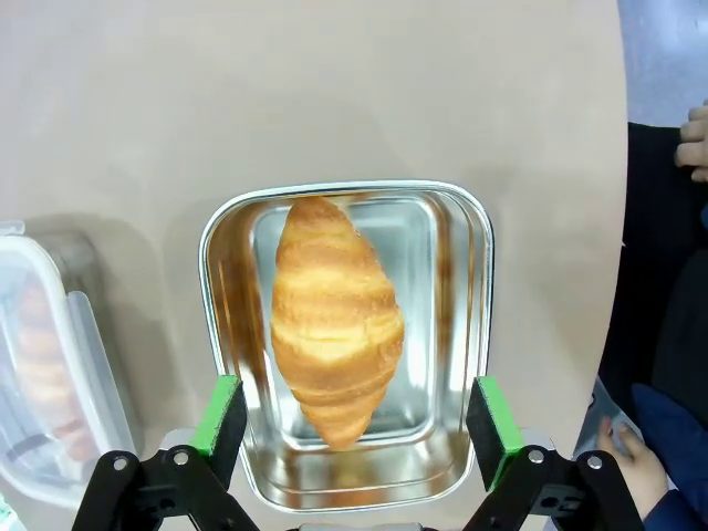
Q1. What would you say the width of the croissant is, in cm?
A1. ~6.5 centimetres

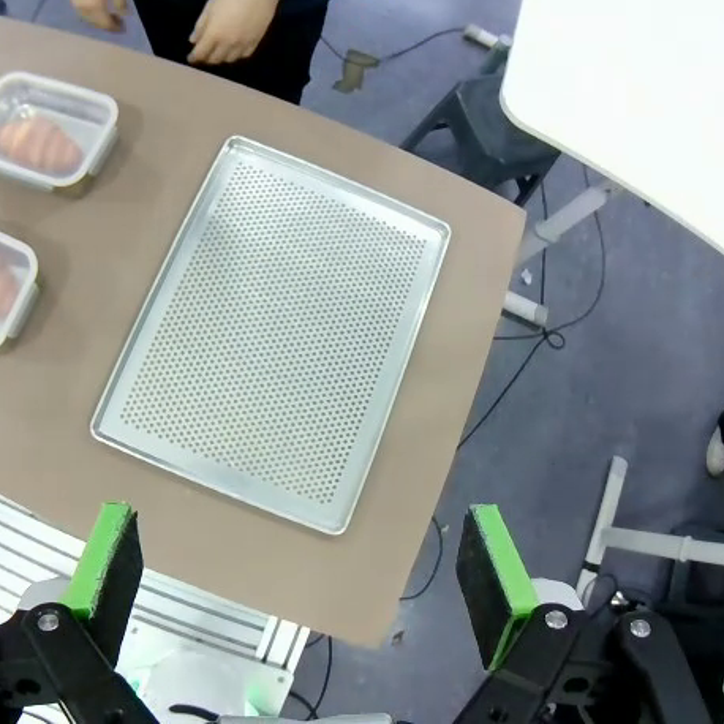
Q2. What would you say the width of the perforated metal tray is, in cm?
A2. ~30.9 centimetres

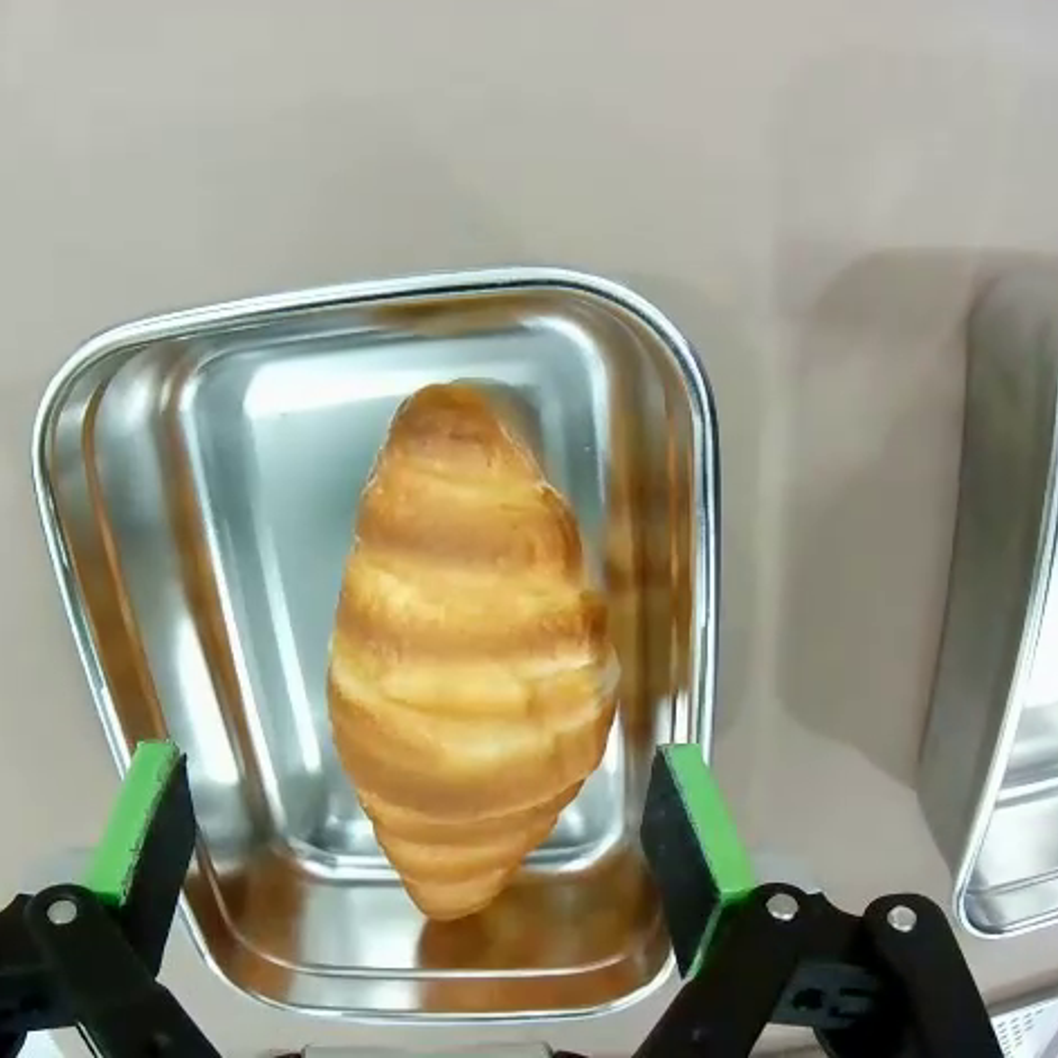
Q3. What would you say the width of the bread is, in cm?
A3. ~6.4 centimetres

